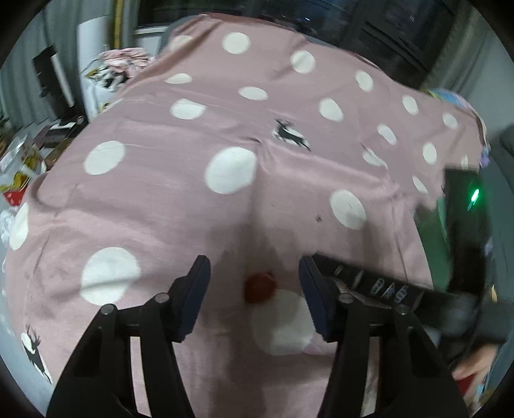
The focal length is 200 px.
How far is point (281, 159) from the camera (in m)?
0.272
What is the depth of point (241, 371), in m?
0.123
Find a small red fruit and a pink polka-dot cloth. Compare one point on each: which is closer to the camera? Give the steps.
Small red fruit: at (259, 287), depth ≈ 16.0 cm
Pink polka-dot cloth: at (193, 199), depth ≈ 21.6 cm
Compare the depths: 16.0 < 21.6
Answer: small red fruit
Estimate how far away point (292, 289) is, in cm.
18.7
